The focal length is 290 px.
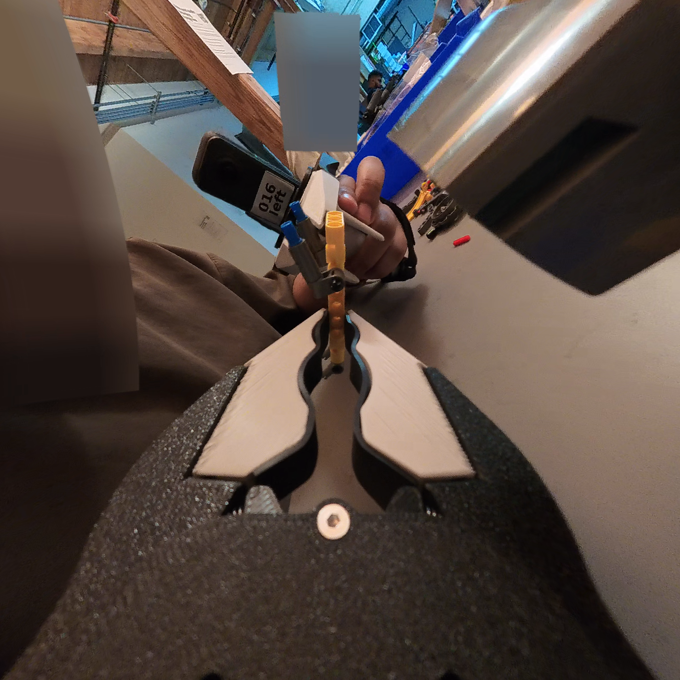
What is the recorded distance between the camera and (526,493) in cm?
6.0

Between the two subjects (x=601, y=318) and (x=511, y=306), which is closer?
(x=601, y=318)

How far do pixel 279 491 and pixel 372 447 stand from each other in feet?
0.08

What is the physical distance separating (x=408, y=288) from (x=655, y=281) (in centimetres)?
18.3

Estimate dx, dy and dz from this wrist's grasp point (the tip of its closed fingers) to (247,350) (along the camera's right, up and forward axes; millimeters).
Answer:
(-107, -26, 177)

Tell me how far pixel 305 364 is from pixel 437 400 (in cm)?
4.3

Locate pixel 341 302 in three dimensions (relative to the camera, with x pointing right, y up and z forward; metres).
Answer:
(0.001, 0.017, 0.130)

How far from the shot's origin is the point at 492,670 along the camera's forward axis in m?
0.04

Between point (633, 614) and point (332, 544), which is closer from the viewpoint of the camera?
point (332, 544)

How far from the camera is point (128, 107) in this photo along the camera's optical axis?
3.29 metres

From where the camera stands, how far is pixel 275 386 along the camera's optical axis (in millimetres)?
87

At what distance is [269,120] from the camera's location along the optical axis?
5.169 feet

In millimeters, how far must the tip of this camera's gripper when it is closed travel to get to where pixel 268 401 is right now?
80

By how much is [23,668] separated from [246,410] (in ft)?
0.17

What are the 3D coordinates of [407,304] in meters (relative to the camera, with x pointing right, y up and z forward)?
(0.066, 0.034, 0.276)

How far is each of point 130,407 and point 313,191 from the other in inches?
8.26

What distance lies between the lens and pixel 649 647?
75mm

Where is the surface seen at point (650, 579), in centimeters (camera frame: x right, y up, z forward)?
(8.8, -6.8, 8.1)

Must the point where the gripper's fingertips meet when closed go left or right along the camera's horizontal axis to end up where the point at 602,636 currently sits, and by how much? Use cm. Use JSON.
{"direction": "right", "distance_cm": 3.9}

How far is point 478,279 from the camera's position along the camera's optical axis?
0.713 feet

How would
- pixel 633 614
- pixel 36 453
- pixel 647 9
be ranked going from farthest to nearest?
pixel 36 453
pixel 633 614
pixel 647 9

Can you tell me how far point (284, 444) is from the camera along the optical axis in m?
0.07

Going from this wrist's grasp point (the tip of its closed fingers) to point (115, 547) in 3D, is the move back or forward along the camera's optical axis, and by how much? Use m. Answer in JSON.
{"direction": "back", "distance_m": 0.101}

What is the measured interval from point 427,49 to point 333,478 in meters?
1.69

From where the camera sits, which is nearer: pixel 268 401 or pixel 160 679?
pixel 160 679

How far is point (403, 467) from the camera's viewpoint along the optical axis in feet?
0.21

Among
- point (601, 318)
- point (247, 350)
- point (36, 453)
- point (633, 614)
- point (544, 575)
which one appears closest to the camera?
point (544, 575)
